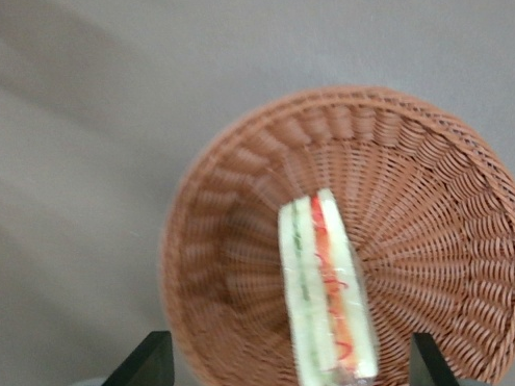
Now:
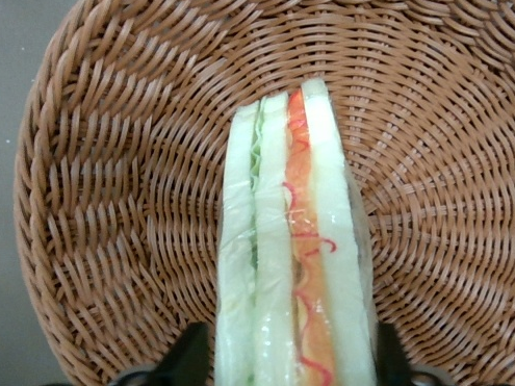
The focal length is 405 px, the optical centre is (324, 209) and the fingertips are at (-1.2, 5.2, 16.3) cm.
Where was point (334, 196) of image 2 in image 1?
[343, 259]
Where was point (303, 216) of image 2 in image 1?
[328, 272]
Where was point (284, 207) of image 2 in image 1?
[318, 268]
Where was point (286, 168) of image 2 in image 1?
[316, 245]
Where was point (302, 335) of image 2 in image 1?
[335, 330]
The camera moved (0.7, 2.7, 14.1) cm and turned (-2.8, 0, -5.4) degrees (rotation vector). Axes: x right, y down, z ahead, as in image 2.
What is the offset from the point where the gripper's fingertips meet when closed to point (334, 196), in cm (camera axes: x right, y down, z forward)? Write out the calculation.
In image 1: (343, 259)
Lens distortion: small
With the camera's turn undone = (343, 259) rotated by (2.8, 0, 5.4) degrees = (339, 241)
Parallax in y = 241 - 196 = 45 px
Pixels from centre = 241 - 209 = 32 px
Depth = (focal length * move down - pixels from centre * move ahead) / parallax = (405 * 2.7 - 32 * 14.1) / 45 = (1093.5 - 451.2) / 45 = 642.3 / 45 = 14.3 cm
Right of the camera = (x - centre x) * depth / focal length = (334 - 324) * 14.3 / 405 = 0.4 cm
Down from the camera = (y - centre y) * depth / focal length = (196 - 209) * 14.3 / 405 = -0.5 cm
Offset = (right, down, depth) - fingertips = (0.4, -0.5, 14.3) - (-1.2, 5.2, 16.3) = (1.6, -5.7, -2.0) cm
Is that point where the fingertips would close? no
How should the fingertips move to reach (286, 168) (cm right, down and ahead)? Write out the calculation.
In image 1: (316, 245)
Lens distortion: small
With the camera's turn undone = (316, 245) rotated by (2.8, 0, 5.4) degrees = (314, 224)
Parallax in y = 224 - 168 = 56 px
Pixels from centre = 224 - 209 = 15 px
Depth = (focal length * move down - pixels from centre * move ahead) / parallax = (405 * 2.7 - 15 * 14.1) / 56 = (1093.5 - 211.5) / 56 = 882 / 56 = 15.8 cm
Right of the camera = (x - centre x) * depth / focal length = (286 - 324) * 15.8 / 405 = -1.5 cm
Down from the camera = (y - centre y) * depth / focal length = (168 - 209) * 15.8 / 405 = -1.6 cm
Offset = (right, down, depth) - fingertips = (-1.5, -1.6, 15.8) - (-1.2, 5.2, 16.3) = (-0.3, -6.8, -0.5) cm
Is that point where the fingertips would close? no
